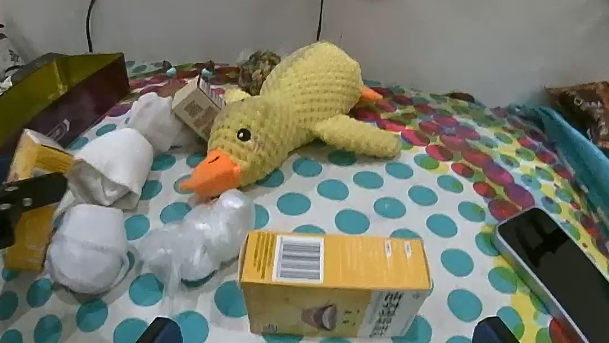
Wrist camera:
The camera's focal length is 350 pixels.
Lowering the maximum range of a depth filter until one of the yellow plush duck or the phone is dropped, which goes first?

The yellow plush duck

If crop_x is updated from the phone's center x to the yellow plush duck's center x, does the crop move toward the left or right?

Left

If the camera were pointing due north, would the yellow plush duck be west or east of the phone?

West

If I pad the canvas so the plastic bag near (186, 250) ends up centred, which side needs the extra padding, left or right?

Left

